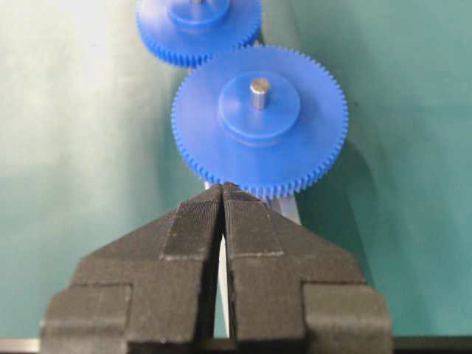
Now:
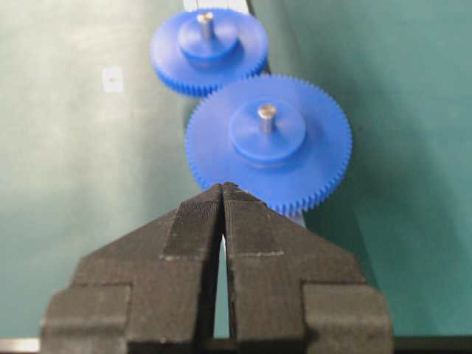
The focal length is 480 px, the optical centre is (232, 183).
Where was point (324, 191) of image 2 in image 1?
[317, 172]
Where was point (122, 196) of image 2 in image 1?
[104, 171]
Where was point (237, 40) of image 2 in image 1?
[229, 5]
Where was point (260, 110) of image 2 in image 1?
[253, 85]
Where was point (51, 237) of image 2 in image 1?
[29, 213]
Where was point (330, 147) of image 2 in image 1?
[325, 126]
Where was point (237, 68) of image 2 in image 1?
[228, 36]
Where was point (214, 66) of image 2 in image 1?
[204, 33]
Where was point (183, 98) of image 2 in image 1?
[170, 68]
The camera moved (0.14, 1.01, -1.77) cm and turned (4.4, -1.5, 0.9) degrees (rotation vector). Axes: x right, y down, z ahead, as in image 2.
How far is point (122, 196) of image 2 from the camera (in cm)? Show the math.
Match in image 1: (104, 171)
Lens distortion: small
Corrected for the turn = (104, 171) rotated by (-4.4, 1.5, -0.9) degrees = (117, 210)
Parallax in y = 210 − 196 = 14 px
Pixels from centre = 210 − 183 = 27 px
Depth = (focal length × move down − pixels from centre × move ahead) / parallax = (480 × 1.01 − 27 × (-1.77)) / 14 = (484.8 − (-47.79)) / 14 = 532.59 / 14 = 38.0 cm
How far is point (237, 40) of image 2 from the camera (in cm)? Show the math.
Match in image 1: (229, 5)
Lens distortion: small
Corrected for the turn = (229, 5) rotated by (-4.4, 1.5, -0.9) degrees = (239, 46)
Parallax in y = 46 − 40 = 6 px, too small to triangulate
Depth ≈ 38.4 cm
